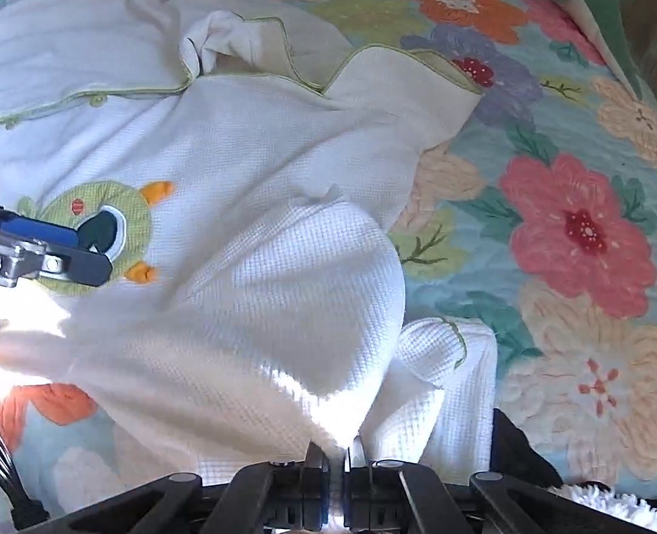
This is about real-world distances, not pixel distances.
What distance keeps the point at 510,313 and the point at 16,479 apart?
347 millimetres

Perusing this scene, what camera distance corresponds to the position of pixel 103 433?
0.232 m

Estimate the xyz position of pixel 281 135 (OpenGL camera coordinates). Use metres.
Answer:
(-0.036, 0.104, -0.344)

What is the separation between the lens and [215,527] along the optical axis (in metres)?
0.064

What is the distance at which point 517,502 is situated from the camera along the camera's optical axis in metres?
0.074

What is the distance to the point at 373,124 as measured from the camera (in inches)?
13.84

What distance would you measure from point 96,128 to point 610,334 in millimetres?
452

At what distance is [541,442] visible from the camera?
0.248 metres

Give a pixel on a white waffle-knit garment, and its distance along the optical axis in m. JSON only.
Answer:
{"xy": [242, 145], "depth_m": 0.339}

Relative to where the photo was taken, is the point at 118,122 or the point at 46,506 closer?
the point at 46,506

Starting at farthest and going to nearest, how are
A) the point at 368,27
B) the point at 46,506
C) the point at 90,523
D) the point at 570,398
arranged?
the point at 368,27, the point at 570,398, the point at 46,506, the point at 90,523

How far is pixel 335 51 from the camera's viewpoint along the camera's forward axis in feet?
1.338

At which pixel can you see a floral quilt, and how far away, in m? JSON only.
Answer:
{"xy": [582, 224], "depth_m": 0.343}

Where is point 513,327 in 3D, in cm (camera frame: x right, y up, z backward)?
(12.5, -3.8, -28.6)

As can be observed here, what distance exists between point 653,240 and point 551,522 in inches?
15.40

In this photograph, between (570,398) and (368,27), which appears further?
(368,27)

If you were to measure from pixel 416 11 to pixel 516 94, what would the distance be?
0.528 feet

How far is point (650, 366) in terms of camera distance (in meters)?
0.279

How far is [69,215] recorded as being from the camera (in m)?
0.302
